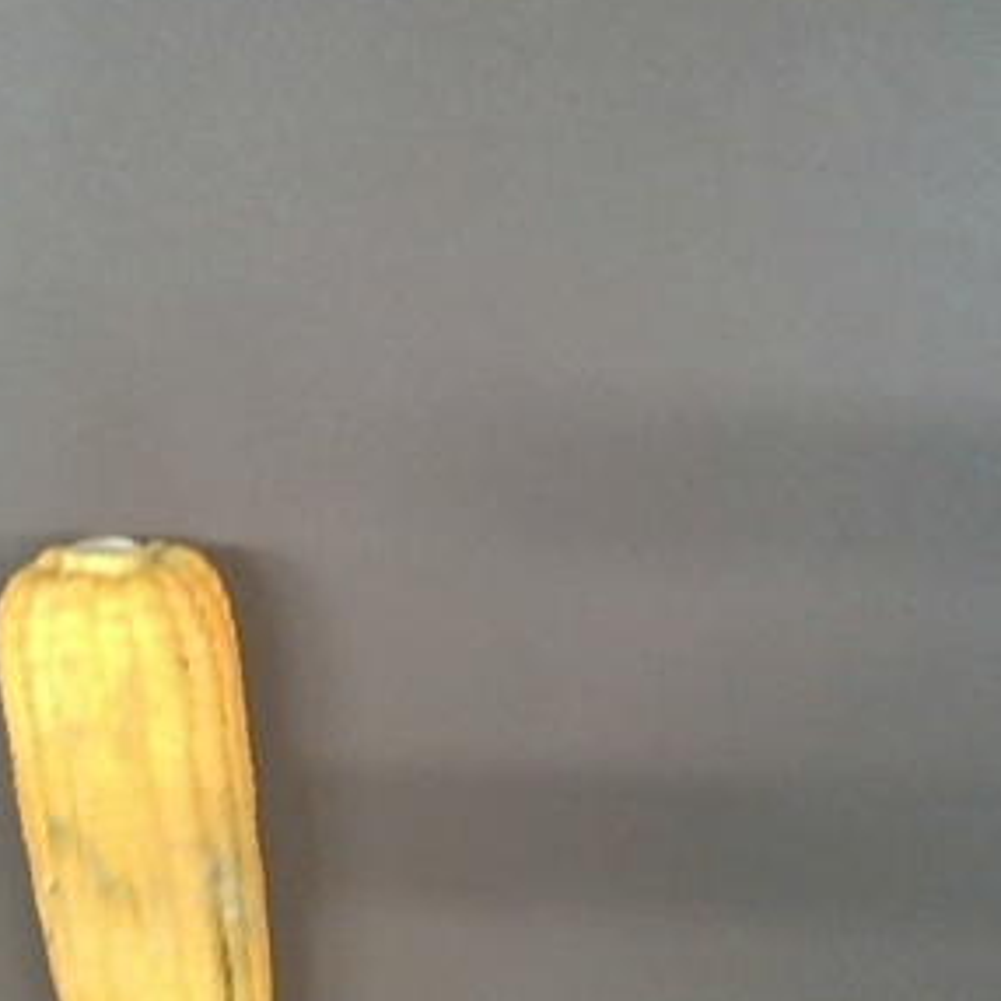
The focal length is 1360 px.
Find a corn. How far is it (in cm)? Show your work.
Location: (113, 635)
Edge pixels: (35, 894), (261, 861)
Apparent span = √((261 − 35)² + (894 − 861)²) = 228 px
Physical span ≈ 4.7 cm
Depth = focal length × physical span / apparent span = 1360 × 4.7 / 228 = 28.0 cm
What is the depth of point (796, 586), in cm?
30.4
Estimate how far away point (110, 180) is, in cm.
28.2
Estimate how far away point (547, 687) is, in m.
0.310
